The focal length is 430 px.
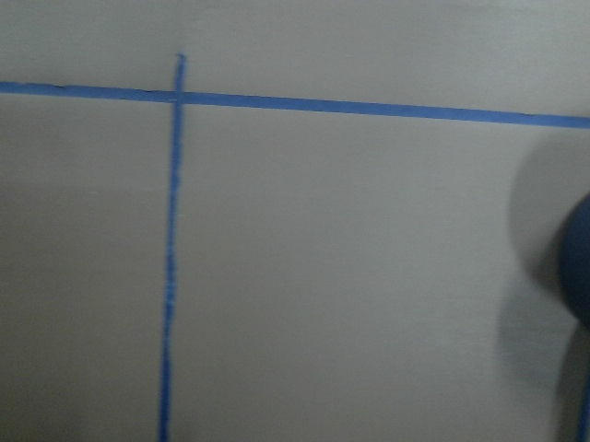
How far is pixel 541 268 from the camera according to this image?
1.288ft

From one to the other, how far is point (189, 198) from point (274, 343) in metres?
0.153

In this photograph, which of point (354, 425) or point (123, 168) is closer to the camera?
point (123, 168)

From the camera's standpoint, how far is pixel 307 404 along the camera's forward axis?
15.83 inches

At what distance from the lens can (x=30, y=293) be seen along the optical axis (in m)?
0.384

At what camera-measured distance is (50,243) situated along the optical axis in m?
0.379

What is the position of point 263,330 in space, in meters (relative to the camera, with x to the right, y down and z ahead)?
(-0.030, 0.098, 0.393)

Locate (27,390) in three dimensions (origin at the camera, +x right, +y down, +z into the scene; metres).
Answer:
(-0.248, 0.155, 0.394)

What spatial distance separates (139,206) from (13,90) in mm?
144

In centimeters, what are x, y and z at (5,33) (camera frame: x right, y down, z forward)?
(-24.4, -16.1, 35.9)

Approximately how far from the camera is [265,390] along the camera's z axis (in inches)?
15.72

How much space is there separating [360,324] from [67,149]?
30.3 cm

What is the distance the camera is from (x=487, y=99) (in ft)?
1.232

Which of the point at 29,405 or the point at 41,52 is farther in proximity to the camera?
the point at 29,405

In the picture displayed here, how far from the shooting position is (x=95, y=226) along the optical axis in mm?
379

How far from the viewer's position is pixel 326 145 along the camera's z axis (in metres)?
0.376

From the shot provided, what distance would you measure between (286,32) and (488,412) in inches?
15.50

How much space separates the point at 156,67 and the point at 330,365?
0.307 metres

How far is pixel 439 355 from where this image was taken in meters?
0.400

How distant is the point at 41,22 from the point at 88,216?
16.8 centimetres
